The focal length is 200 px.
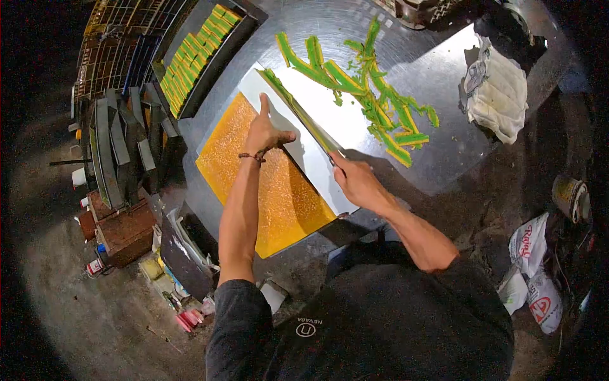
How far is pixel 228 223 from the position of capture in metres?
0.319

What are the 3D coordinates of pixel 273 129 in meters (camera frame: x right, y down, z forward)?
(-0.073, -0.125, 0.387)

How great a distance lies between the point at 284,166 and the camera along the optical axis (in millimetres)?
495

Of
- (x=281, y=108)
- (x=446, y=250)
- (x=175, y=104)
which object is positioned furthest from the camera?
(x=175, y=104)

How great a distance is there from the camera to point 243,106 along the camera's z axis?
18.98 inches

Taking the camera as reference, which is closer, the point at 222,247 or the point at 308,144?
the point at 222,247

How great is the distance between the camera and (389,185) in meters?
0.434

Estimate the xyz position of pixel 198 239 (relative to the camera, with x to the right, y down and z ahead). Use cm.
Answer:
(-55.8, 25.1, 85.0)

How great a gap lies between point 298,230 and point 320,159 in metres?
0.219

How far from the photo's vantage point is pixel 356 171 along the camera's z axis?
1.135 feet

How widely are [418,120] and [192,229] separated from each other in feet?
3.289

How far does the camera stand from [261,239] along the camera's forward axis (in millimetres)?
605

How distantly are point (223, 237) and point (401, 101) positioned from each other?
0.450 m

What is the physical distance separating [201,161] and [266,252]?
388 mm

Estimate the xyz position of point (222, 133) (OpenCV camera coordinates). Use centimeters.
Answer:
(-26.1, -17.1, 53.6)

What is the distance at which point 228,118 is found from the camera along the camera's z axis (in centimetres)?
50.9

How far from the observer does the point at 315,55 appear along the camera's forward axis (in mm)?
388

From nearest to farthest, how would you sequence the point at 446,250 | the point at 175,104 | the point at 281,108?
1. the point at 446,250
2. the point at 281,108
3. the point at 175,104

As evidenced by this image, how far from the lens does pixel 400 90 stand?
35.3 cm

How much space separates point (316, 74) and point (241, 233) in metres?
0.384

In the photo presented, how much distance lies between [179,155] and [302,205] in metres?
0.606

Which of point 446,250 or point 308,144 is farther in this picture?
point 308,144
